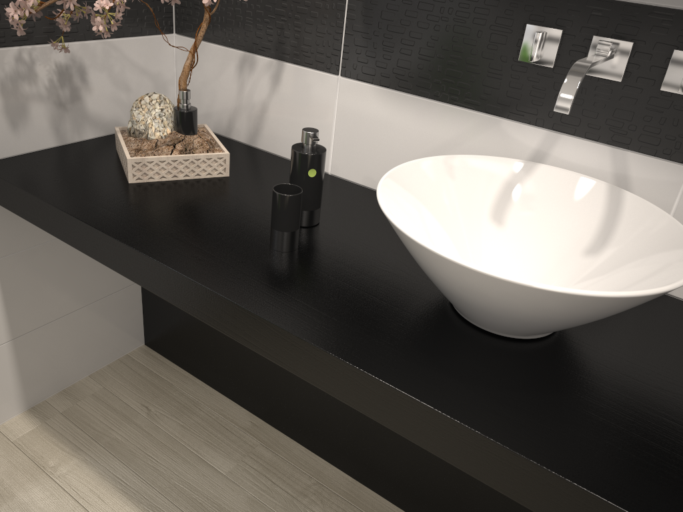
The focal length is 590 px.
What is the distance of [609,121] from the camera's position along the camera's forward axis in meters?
1.23

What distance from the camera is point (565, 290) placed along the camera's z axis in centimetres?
82

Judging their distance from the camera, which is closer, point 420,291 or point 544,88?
point 420,291

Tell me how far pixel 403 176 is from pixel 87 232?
70cm

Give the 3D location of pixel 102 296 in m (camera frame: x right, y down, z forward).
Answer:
(-0.81, 0.20, 2.00)

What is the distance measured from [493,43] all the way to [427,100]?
0.21 metres

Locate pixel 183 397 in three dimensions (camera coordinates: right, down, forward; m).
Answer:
(-0.54, 0.55, 2.03)

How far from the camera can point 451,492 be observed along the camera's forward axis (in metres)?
1.58

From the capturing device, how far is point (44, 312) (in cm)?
183

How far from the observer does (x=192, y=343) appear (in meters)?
2.06

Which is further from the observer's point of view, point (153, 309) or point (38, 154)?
point (153, 309)

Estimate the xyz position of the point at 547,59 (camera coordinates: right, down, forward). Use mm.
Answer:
(436, -375, 1251)

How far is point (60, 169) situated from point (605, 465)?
1.40 metres

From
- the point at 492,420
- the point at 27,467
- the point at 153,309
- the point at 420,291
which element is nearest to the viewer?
the point at 492,420

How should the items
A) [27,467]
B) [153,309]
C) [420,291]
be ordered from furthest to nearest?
[153,309]
[27,467]
[420,291]

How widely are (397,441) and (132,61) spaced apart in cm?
135

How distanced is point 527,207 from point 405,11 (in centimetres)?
55

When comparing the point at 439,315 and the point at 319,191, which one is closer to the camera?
the point at 439,315

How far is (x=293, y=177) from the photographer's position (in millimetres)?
1336

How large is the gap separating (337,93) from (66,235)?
0.77 m

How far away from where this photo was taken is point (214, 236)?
1.30 meters

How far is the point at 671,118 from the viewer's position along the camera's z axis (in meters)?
1.16

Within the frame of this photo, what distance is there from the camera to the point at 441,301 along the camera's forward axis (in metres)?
1.16
